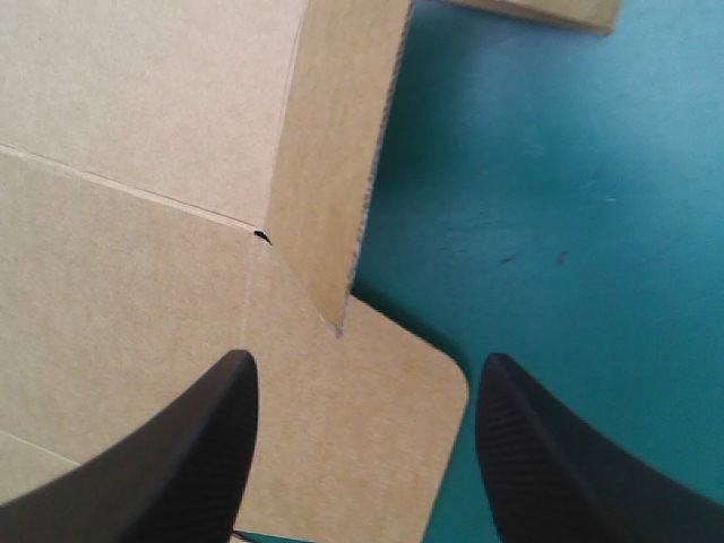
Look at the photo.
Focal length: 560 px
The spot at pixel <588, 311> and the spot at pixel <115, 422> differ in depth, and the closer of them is the spot at pixel <588, 311>.
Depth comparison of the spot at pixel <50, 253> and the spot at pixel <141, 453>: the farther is the spot at pixel <50, 253>.
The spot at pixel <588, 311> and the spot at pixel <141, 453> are 17.1 cm apart.
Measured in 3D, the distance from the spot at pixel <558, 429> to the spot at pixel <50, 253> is 26.2 cm.
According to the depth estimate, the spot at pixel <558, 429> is 8.8 cm from the camera.
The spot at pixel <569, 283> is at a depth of 20.5 cm.
